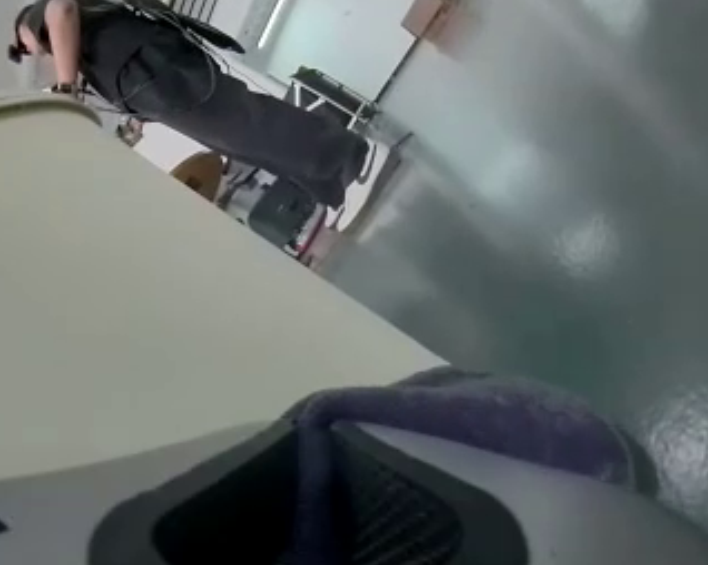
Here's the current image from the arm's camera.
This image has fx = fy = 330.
Which is at a greater distance from the camera, the spot at (288, 212) or the spot at (295, 58)? It would be the spot at (295, 58).
Which one is more distant from the lens: the spot at (61, 105) or the spot at (225, 25)? My answer is the spot at (225, 25).
Tell me by how much the spot at (375, 74) is farther from the camera than the spot at (61, 114). (in metres) No need to be exact. 4.8 m, approximately.
